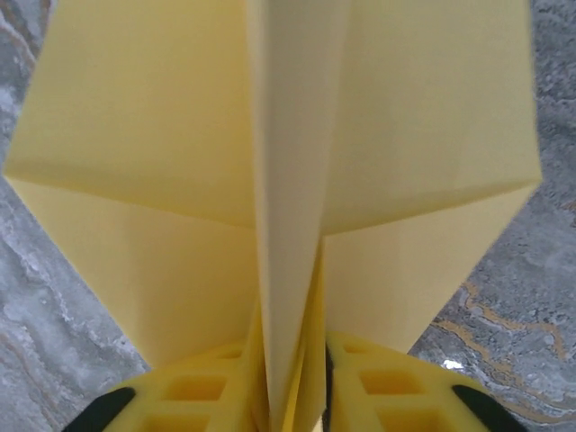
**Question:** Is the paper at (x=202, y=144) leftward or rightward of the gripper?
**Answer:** left

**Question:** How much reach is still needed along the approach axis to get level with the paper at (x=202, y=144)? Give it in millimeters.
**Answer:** 5 millimeters

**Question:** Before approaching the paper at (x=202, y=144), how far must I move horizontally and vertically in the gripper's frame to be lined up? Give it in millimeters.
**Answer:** 19 millimeters left, 54 millimeters up

